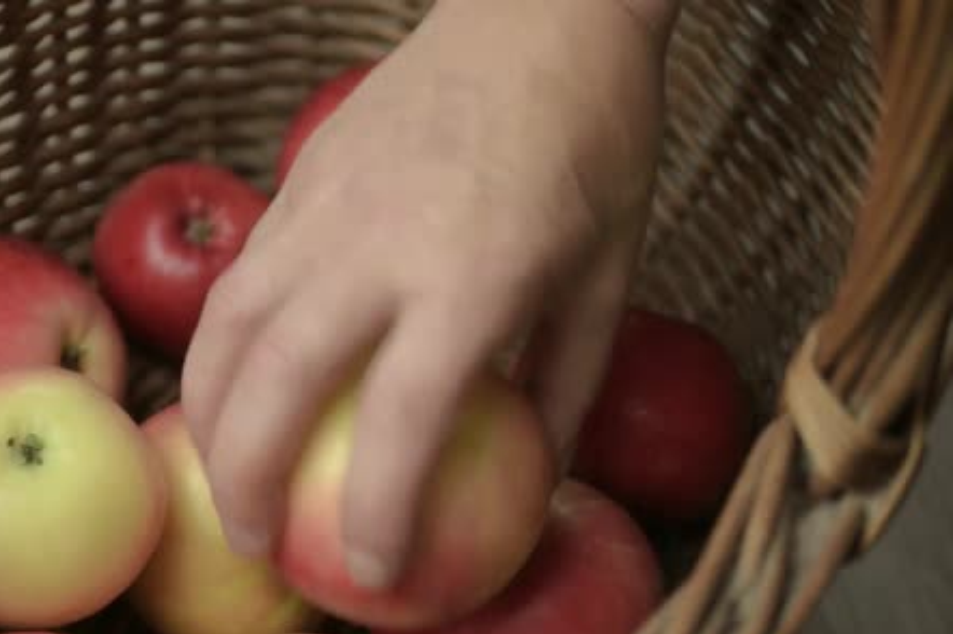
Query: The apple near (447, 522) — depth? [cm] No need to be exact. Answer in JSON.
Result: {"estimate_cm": 52}
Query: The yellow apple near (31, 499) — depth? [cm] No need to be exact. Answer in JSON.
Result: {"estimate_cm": 58}
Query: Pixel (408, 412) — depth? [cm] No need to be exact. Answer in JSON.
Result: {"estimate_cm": 48}
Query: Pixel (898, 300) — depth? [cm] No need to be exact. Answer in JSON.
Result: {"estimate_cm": 45}
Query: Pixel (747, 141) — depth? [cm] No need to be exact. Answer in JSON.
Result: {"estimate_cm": 67}
